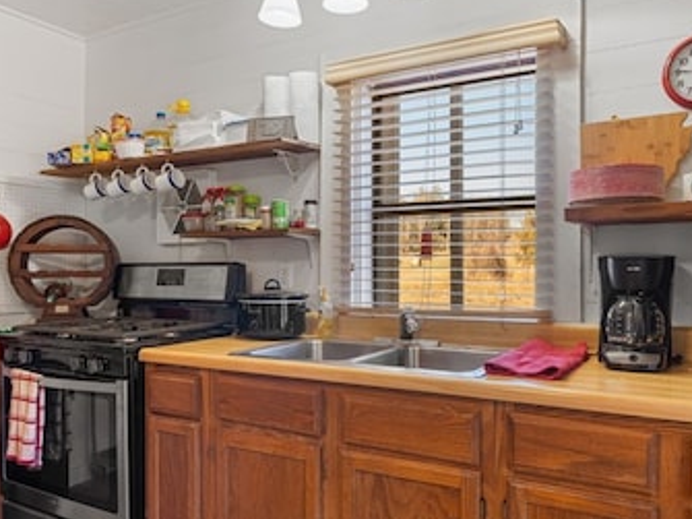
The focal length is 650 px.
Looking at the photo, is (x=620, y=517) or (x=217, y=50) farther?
(x=217, y=50)

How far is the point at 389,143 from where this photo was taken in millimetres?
2623

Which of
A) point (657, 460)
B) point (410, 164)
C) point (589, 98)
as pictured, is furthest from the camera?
point (410, 164)

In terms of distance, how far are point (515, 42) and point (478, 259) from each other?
76 cm

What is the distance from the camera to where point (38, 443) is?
2.42 meters

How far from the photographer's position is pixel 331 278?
106 inches

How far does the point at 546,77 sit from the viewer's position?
7.29 feet

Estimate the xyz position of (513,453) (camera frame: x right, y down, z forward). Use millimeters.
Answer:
(414, 480, 1574)

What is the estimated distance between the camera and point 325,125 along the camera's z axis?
2.72m

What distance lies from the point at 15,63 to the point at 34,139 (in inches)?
14.7

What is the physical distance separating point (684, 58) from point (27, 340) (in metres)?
2.51

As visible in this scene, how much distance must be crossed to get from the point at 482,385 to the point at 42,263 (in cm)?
250

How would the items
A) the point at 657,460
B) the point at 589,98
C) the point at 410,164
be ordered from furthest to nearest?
the point at 410,164, the point at 589,98, the point at 657,460

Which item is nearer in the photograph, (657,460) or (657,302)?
(657,460)

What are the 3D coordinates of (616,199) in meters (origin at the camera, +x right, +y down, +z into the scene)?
(0.79, -0.17, 1.87)

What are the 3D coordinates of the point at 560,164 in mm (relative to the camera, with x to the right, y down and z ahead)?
(734, -323, 2203)

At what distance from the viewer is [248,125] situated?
269 cm

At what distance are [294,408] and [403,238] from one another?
36.0 inches

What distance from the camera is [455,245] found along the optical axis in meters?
2.45

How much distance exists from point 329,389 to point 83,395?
104 centimetres

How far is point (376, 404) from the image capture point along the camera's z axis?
69.8 inches

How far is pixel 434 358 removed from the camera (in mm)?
2308

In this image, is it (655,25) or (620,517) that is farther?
(655,25)
